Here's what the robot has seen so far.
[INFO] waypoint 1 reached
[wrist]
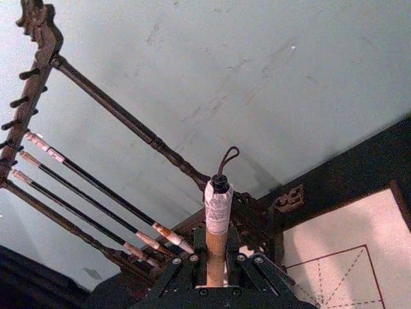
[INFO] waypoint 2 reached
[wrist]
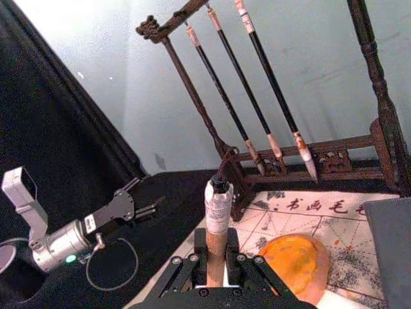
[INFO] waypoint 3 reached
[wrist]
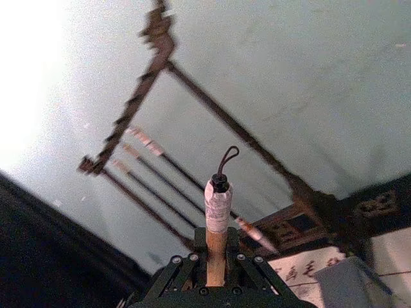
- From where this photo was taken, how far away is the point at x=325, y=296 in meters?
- Around 0.242 metres.
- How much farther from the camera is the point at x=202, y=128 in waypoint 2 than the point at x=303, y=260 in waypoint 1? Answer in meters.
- 0.387 metres.
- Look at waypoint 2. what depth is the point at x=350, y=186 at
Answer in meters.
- Around 0.387 metres.
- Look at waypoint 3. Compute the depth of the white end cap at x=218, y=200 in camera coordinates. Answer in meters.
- Around 0.135 metres.
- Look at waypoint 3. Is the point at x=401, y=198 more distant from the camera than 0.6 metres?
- No.
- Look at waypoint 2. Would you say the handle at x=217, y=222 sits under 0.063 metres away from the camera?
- No.
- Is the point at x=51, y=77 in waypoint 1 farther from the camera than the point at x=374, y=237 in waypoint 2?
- Yes.
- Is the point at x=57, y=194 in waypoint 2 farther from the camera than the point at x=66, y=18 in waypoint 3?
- Yes.
